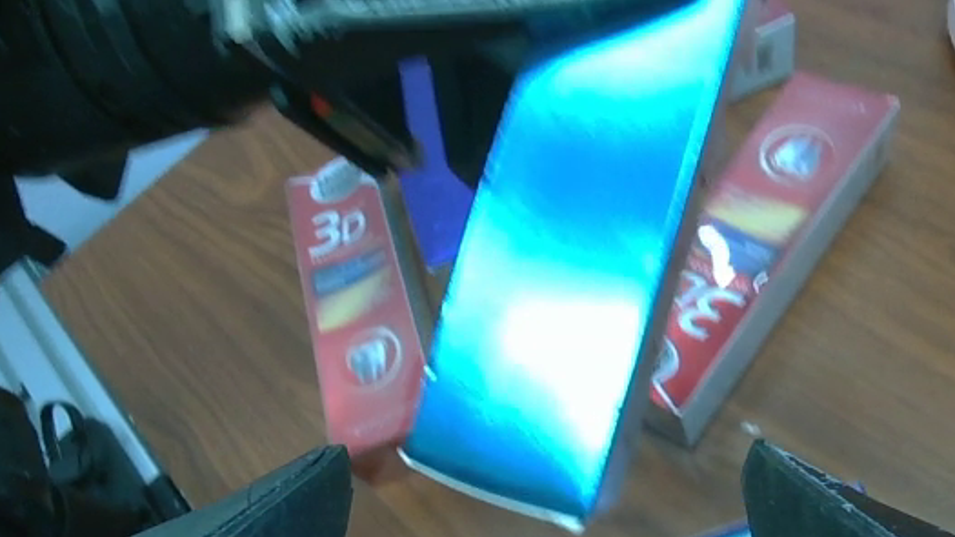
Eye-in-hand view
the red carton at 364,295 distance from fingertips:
25.6 cm
